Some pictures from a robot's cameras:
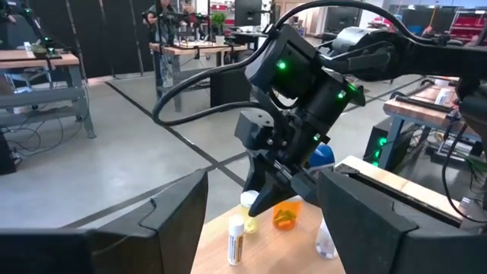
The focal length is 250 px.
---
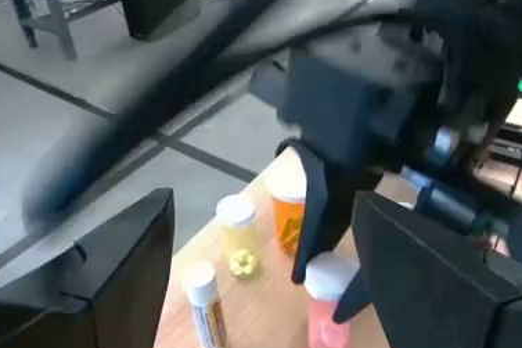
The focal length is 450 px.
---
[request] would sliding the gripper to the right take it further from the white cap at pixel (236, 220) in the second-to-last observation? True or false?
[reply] True
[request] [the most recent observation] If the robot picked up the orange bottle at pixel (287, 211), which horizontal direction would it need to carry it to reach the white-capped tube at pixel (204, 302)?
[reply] left
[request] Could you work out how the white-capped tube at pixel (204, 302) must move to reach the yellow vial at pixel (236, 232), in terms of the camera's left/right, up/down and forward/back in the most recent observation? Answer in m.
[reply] right by 0.019 / up by 0.029 / forward by 0.055
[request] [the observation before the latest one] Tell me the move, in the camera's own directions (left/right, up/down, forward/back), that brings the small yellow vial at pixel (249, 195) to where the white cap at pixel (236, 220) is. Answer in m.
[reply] left by 0.016 / down by 0.018 / back by 0.052
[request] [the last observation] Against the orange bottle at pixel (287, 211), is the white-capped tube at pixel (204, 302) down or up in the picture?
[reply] down
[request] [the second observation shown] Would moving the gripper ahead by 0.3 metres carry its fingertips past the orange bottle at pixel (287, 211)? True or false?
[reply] True
